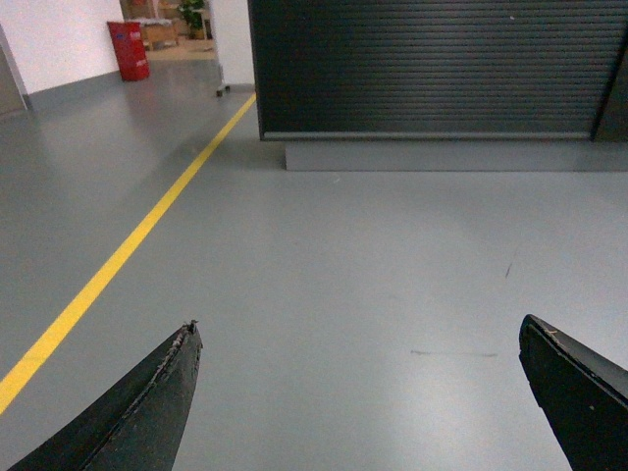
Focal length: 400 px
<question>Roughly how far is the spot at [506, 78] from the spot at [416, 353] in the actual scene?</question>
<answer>approximately 120.0 cm</answer>
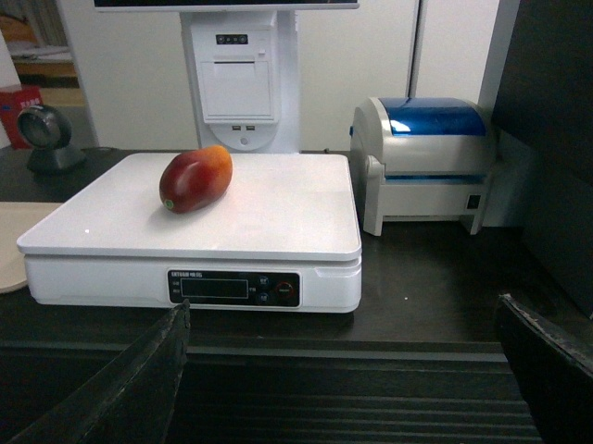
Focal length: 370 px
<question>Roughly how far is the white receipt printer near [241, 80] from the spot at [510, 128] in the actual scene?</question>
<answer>approximately 38.6 cm</answer>
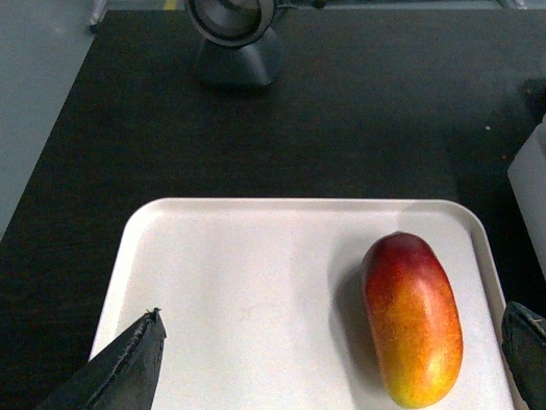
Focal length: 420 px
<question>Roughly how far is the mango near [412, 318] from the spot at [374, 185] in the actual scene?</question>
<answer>approximately 15.8 cm</answer>
